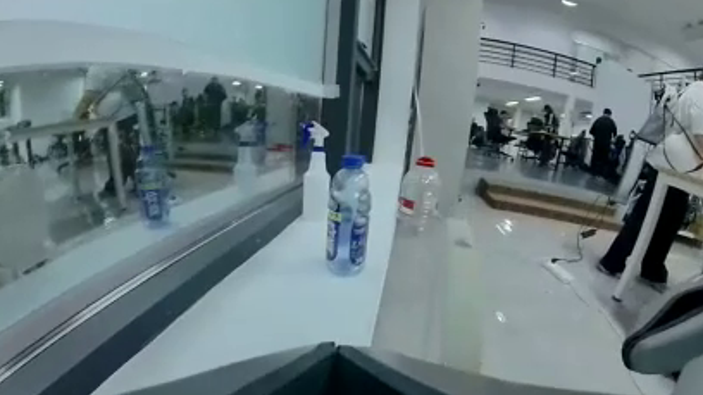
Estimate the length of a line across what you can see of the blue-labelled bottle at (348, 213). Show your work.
True span ~ 23.9 cm
Edge pixels: (346, 275), (351, 156)
Span in pixels = sqrt((351 - 346)**2 + (275 - 156)**2) = 119 px
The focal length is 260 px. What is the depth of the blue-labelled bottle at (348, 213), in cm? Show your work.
Depth = focal length * true span / span in pixels = 260 * 23.9 / 119 = 52.2 cm
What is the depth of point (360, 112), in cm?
190.4
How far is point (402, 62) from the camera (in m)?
1.708
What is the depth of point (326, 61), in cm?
98.6
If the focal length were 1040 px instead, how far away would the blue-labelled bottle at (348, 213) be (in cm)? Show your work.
Depth = focal length * true span / span in pixels = 1040 * 23.9 / 119 = 208.9 cm
